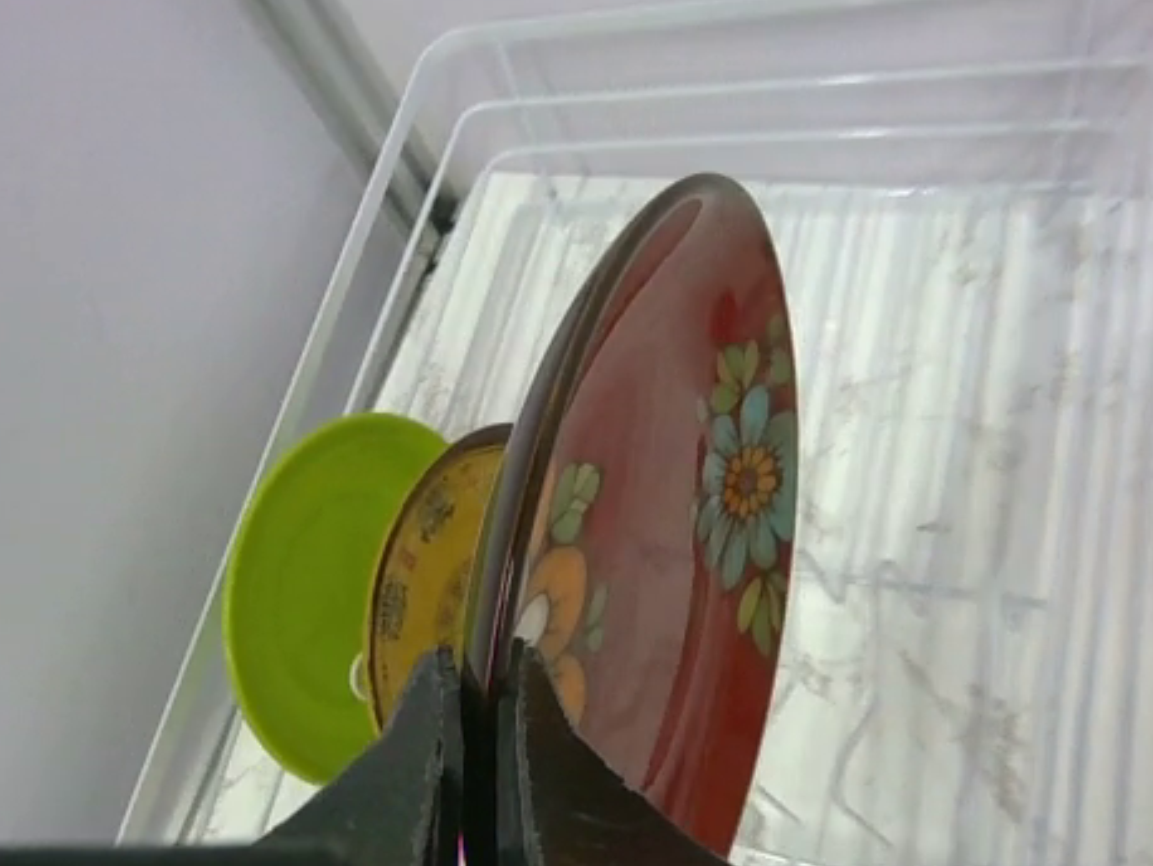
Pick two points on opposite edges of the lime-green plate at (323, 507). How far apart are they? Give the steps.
Physical span ≈ 13.0 cm
Edges: (274, 753), (359, 416)
Span in pixels = √((359 − 274)² + (753 − 416)²) = 348 px
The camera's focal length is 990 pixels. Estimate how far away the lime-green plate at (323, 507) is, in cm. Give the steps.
Distance = focal length × physical span / span in pixels = 990 × 13.0 / 348 = 37.0 cm
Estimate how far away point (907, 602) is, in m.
0.40
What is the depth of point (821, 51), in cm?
41.0
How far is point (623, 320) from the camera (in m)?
0.16
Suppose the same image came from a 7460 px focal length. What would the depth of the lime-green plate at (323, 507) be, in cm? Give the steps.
Distance = focal length × physical span / span in pixels = 7460 × 13.0 / 348 = 278.7 cm
